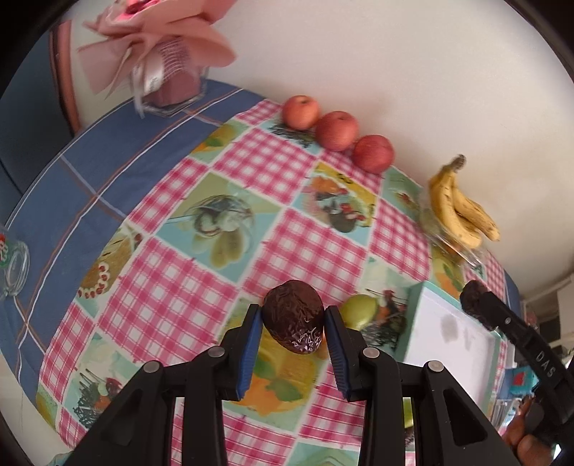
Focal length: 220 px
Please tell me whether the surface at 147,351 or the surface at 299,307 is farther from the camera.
The surface at 147,351.
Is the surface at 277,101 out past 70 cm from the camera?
No.
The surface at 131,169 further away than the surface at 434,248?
No.
